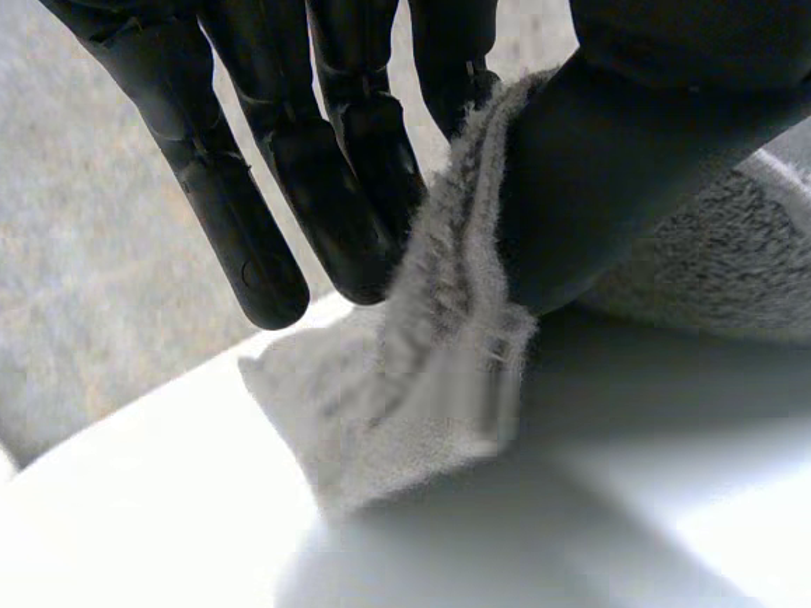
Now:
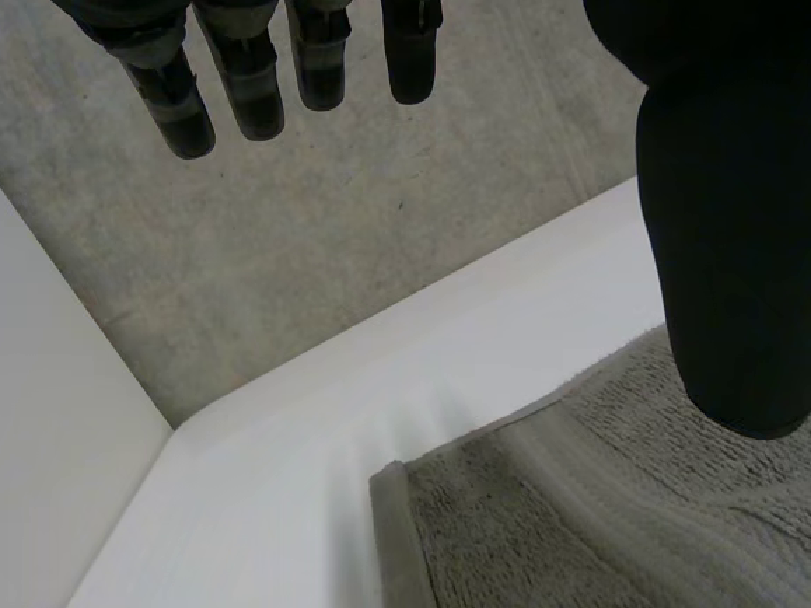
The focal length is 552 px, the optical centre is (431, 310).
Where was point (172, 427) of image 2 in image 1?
[23, 464]
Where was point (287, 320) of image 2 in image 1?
[168, 334]
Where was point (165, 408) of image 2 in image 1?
[14, 443]
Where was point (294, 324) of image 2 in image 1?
[177, 339]
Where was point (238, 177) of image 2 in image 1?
[108, 170]
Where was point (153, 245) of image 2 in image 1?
out of view
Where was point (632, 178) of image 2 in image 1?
hidden
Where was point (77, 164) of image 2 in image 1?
out of view
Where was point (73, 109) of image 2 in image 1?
out of view
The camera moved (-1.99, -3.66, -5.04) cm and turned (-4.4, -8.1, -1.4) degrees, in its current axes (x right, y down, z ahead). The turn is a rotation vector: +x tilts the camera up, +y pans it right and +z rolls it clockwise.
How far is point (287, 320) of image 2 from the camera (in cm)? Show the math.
In image 1: (168, 334)
Lens distortion: small
Without the rotation = (168, 334) rotated by (4.4, 8.1, 1.4) degrees = (258, 286)
Parallax in y = 286 - 320 = -34 px
Pixels from centre = 286 - 310 = -24 px
Depth = (focal length × move down - pixels from centre × move ahead) / parallax = (552 × (-3.66) - (-24) × (-5.04)) / (-34) = (-2020.32 - 120.96) / (-34) = -2141.28 / (-34) = 63.0 cm
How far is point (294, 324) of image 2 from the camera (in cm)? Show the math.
In image 1: (177, 339)
Lens distortion: small
Without the rotation = (177, 339) rotated by (4.4, 8.1, 1.4) degrees = (266, 291)
Parallax in y = 291 - 324 = -33 px
Pixels from centre = 291 - 310 = -19 px
Depth = (focal length × move down - pixels from centre × move ahead) / parallax = (552 × (-3.66) - (-19) × (-5.04)) / (-33) = (-2020.32 - 95.76) / (-33) = -2116.08 / (-33) = 64.1 cm
